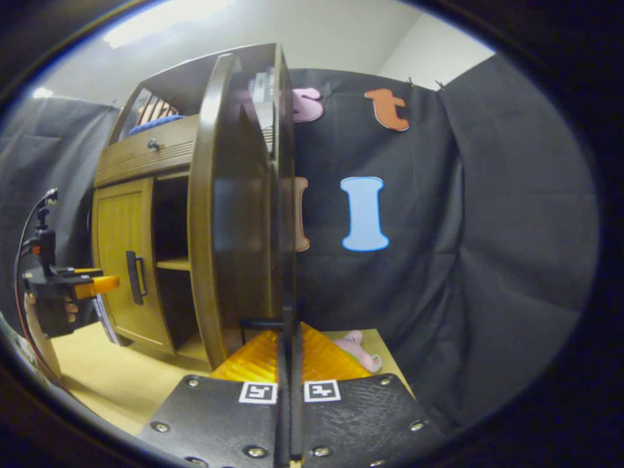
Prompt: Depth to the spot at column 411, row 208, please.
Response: Around 76.3 cm.

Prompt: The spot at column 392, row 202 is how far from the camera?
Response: Around 76.2 cm.

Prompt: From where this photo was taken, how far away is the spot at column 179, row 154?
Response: Around 34.6 cm.

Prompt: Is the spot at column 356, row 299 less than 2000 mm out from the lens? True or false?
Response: True.

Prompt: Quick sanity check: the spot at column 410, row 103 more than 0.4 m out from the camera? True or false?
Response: True.

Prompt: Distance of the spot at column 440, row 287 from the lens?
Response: Around 78.5 cm.

